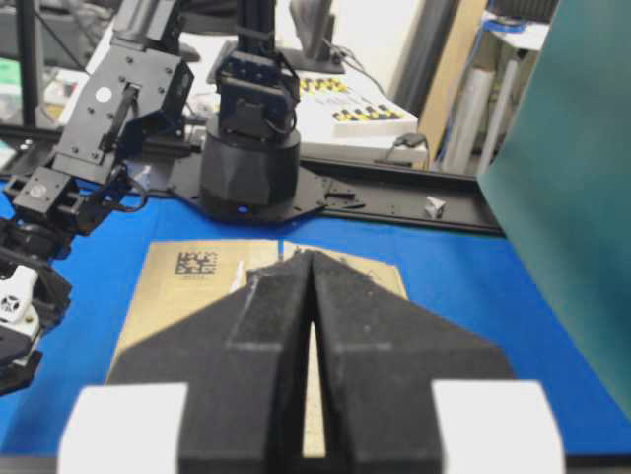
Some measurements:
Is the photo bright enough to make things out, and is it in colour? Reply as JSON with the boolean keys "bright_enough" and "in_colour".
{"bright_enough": true, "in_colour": true}
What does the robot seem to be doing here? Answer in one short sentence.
The gripper seems to be reaching towards the work surface, though the exact task isn't clear.
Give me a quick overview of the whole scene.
A dark gripper with pale pads reaches in over a bright blue surface where a tan, cardboard-like item with a printed square code lies. A dark robot arm stands on the left, with a round black base behind the surface. A teal panel rises on the right, and a cluttered white table is in the background.
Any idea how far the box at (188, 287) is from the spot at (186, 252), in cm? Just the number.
4.9
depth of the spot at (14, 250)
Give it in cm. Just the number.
40.6
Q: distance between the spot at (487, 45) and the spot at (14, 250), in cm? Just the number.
259.4
